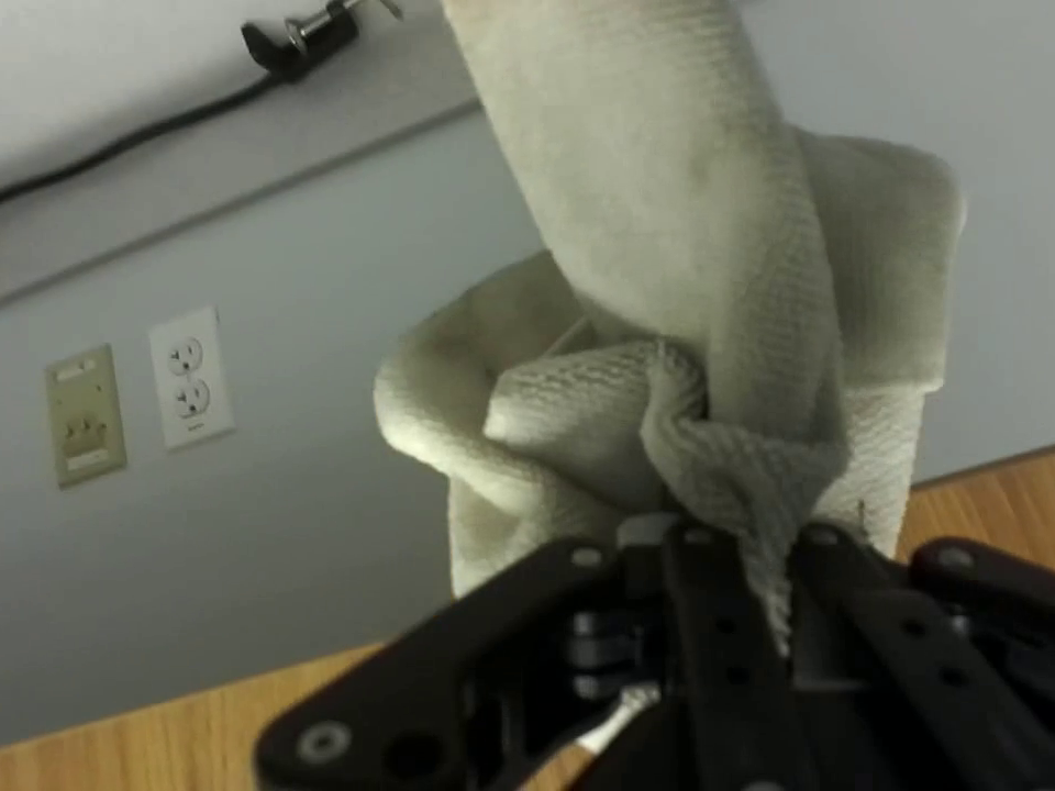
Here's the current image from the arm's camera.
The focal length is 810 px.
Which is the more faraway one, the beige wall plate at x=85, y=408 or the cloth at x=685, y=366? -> beige wall plate
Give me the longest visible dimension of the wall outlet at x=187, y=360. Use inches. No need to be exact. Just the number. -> 5
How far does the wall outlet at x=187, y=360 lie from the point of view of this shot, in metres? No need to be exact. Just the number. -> 0.73
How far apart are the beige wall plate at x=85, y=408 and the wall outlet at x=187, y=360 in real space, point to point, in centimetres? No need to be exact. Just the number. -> 11
